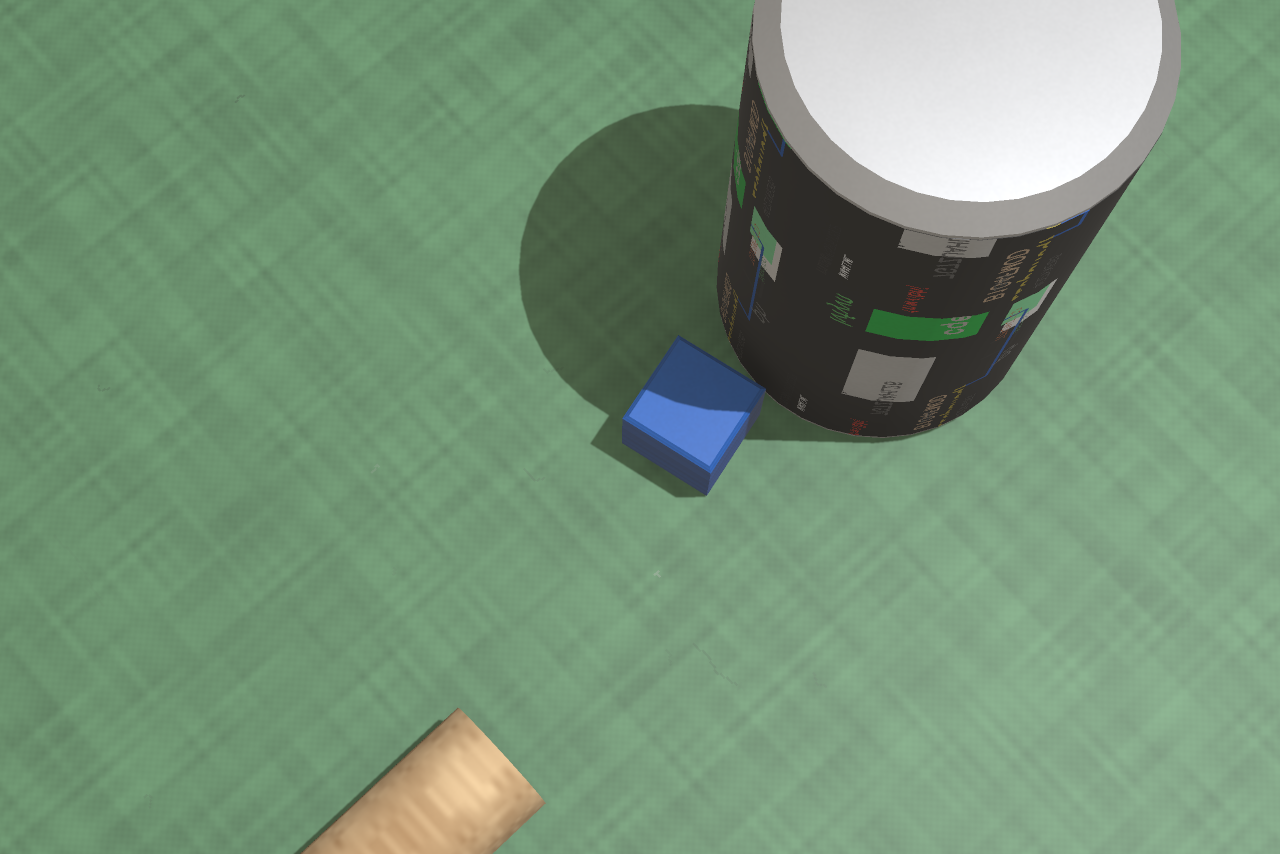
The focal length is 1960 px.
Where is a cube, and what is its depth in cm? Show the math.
Location: (692, 415)
Opposite edges: (659, 466), (724, 363)
Apparent span = sqrt((724 - 659)^2 + (466 - 363)^2) = 122 px
True span: about 2.5 cm
Distance from the camera = focal length * true span / apparent span = 1960 * 2.5 / 122 = 40.2 cm
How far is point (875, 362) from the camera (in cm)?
35.4
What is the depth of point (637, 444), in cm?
39.7
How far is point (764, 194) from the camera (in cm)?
32.3
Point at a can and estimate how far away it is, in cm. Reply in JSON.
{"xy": [925, 190], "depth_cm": 28.9}
